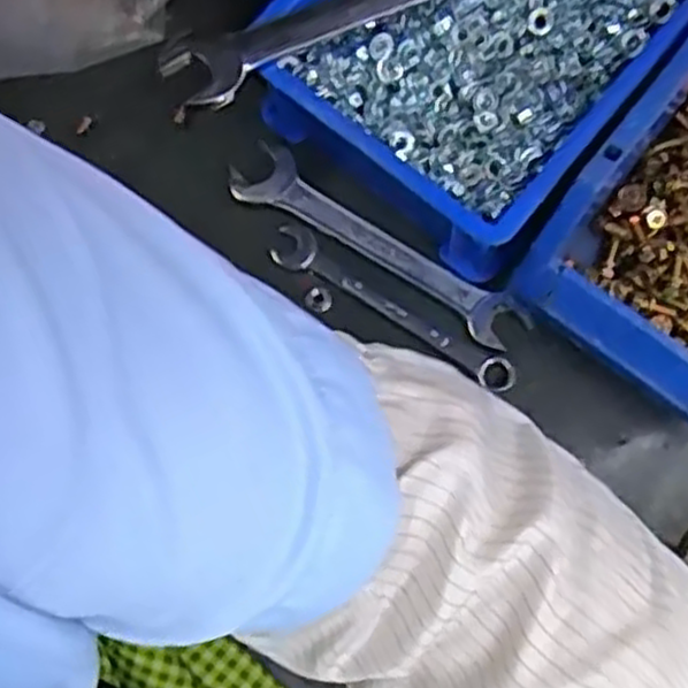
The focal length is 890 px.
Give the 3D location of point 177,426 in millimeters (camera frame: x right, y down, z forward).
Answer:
(-32, 16, 175)

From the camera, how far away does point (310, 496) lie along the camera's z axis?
20.4cm

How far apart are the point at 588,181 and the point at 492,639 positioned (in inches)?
7.36

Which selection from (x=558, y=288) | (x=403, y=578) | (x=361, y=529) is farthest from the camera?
(x=558, y=288)

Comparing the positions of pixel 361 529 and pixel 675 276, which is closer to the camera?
pixel 361 529

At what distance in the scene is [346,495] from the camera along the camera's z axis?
0.212m

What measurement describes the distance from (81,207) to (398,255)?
10.24 inches

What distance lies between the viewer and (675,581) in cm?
26.1

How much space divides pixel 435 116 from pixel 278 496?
0.819 ft

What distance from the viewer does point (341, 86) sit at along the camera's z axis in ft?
1.282

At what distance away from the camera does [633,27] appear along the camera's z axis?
39.8 centimetres

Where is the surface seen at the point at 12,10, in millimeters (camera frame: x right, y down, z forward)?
(-159, -159, 429)

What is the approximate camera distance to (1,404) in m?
0.147

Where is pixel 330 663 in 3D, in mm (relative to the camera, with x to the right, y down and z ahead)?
(-4, 92, 256)

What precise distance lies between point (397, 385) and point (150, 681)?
1.022 ft

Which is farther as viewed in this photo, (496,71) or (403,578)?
(496,71)

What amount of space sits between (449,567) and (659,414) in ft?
0.650

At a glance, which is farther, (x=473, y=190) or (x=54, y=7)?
(x=54, y=7)

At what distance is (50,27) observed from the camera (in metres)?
0.430

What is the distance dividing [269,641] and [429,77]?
0.841 feet

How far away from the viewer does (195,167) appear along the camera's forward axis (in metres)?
0.439

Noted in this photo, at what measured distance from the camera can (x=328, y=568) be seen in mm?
216

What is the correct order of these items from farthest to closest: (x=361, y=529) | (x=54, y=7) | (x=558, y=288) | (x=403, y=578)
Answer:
(x=54, y=7) > (x=558, y=288) > (x=403, y=578) > (x=361, y=529)
